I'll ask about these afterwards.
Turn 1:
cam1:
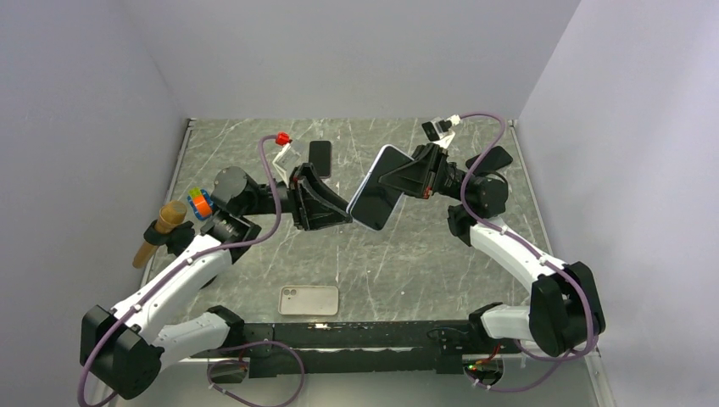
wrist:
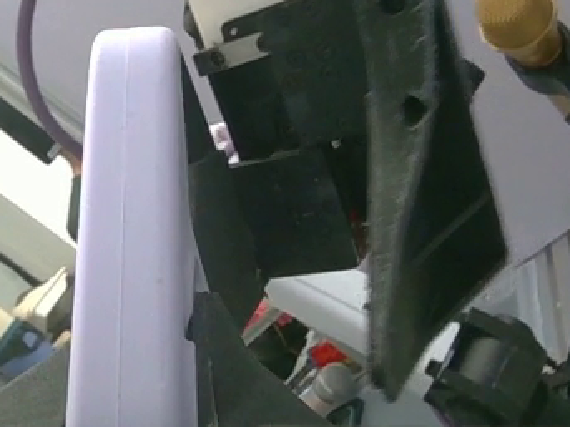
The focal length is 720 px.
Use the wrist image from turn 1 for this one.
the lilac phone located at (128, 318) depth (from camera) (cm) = 7.6
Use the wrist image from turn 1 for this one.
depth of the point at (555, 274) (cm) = 80.3
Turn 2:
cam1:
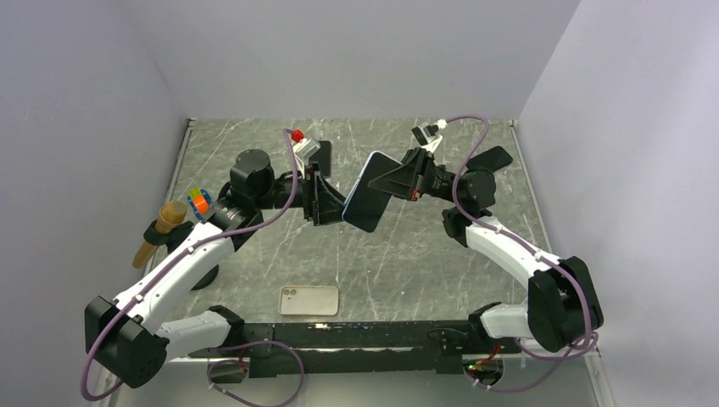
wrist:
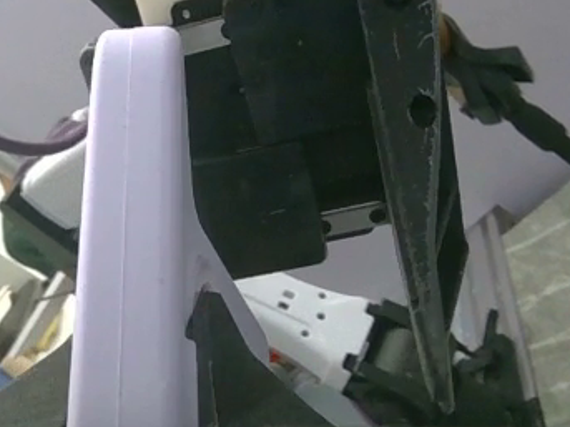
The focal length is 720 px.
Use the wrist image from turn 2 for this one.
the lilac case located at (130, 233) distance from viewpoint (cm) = 7.9
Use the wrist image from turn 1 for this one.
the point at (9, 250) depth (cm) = 337.3
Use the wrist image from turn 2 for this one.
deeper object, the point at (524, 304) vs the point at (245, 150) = point at (524, 304)
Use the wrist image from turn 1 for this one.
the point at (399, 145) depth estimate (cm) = 21.2
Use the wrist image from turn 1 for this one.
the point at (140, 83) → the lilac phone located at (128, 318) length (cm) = 3.2
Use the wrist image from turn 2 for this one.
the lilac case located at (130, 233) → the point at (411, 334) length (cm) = 50.5
